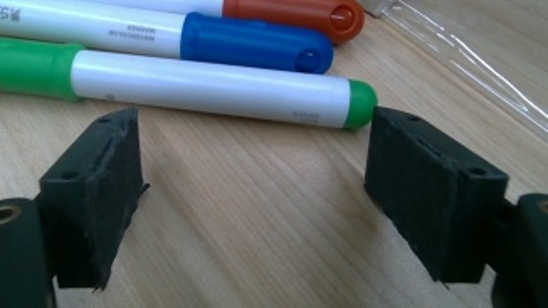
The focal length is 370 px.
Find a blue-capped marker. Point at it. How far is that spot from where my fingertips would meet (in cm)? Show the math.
Where the fingertips would meet: at (253, 127), depth: about 11.2 cm
Blue-capped marker: at (197, 37), depth: about 11.4 cm
Ahead = object depth - fingertip depth = 11.4 - 11.2 = 0.2 cm
Right of the fingertips: about -1.7 cm
Down from the fingertips: about -2.8 cm
Distance = sqrt(ahead^2 + right^2 + down^2) = sqrt(0.2^2 + (-1.7)^2 + (-2.8)^2) = 3.3 cm
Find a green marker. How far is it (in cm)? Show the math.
Pixel: (69, 73)
Edges: (148, 103), (154, 58)
Size in pixels = sqrt((154 - 148)^2 + (103 - 58)^2) = 45 px
Actual size: about 1.4 cm
Depth = focal length * actual size / size in pixels = 370 * 1.4 / 45 = 11.5 cm
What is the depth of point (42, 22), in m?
0.119
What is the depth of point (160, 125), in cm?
11.4
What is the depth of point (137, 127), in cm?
8.5
